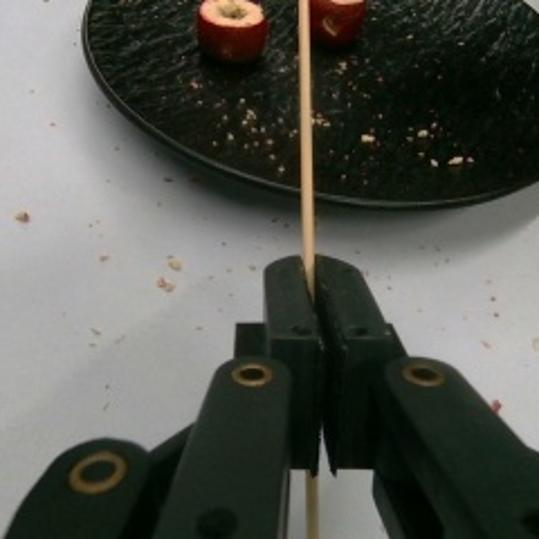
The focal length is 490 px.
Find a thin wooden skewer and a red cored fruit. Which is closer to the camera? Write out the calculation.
Thin wooden skewer: at (311, 275), depth ~ 9.7 cm
Red cored fruit: at (241, 39), depth ~ 19.4 cm
Comparison: 9.7 < 19.4
Closer: thin wooden skewer
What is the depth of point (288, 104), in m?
0.194
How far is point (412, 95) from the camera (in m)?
0.206
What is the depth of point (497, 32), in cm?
23.1
